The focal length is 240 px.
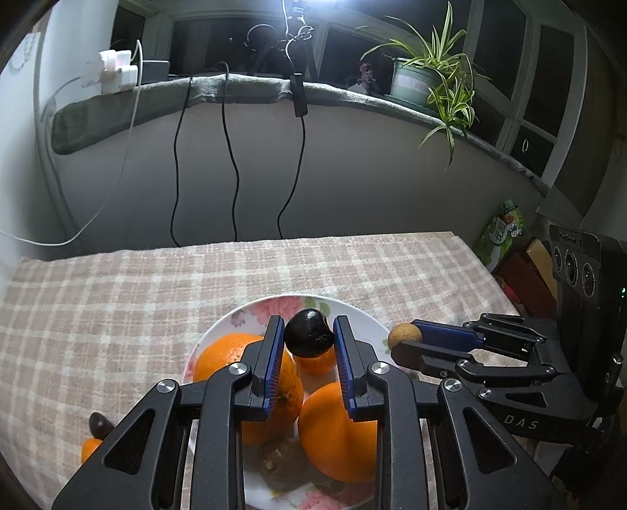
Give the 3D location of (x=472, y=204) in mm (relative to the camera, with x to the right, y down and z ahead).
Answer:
(468, -161, 559)

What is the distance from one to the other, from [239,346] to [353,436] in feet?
0.266

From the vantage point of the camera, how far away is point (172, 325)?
0.196m

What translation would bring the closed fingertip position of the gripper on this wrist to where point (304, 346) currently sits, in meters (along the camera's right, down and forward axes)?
(-0.002, 0.006, -0.019)

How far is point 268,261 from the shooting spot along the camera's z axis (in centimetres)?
28.2

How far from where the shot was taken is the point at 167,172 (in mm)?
319

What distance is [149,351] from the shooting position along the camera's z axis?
0.170 metres

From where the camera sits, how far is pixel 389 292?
277 mm

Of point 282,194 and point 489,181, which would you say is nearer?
point 282,194

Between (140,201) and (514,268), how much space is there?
39.90 inches

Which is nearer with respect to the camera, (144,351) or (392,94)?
(144,351)

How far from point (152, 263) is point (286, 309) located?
0.574ft

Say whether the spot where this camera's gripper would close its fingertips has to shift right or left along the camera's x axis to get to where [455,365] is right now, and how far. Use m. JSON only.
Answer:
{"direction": "right", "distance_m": 0.084}

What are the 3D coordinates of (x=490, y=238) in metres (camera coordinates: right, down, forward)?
(0.616, -0.075, 0.645)

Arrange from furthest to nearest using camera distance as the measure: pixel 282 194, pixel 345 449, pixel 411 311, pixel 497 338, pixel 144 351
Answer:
1. pixel 282 194
2. pixel 411 311
3. pixel 144 351
4. pixel 497 338
5. pixel 345 449

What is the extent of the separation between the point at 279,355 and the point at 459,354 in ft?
0.346

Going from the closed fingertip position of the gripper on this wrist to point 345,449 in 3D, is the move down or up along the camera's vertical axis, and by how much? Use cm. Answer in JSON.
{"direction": "down", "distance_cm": 6.2}

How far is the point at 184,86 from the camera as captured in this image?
0.793 ft

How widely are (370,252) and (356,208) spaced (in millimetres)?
173

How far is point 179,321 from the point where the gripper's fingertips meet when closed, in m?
0.143

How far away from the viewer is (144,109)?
0.781 feet

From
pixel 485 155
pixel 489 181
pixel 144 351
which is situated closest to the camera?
pixel 144 351

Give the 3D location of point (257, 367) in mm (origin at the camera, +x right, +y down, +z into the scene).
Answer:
(-19, 38, 80)

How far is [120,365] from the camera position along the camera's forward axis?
150 millimetres

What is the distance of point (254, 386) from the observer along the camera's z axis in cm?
7.3

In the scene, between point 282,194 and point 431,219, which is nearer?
point 282,194
